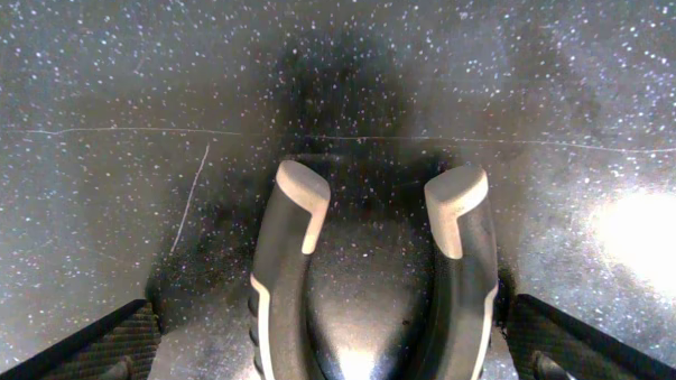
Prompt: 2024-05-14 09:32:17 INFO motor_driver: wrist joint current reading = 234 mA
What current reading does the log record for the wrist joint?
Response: 234 mA

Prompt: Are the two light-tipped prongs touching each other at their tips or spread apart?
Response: The two prongs are spread apart at their tips.

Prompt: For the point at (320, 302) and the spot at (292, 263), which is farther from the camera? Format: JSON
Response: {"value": "point at (320, 302)"}

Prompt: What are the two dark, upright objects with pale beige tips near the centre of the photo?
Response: Gripper fingers or jaws

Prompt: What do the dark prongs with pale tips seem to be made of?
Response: Plastic or rubber, seemingly

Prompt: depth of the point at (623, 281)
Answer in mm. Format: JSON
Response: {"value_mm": 100}

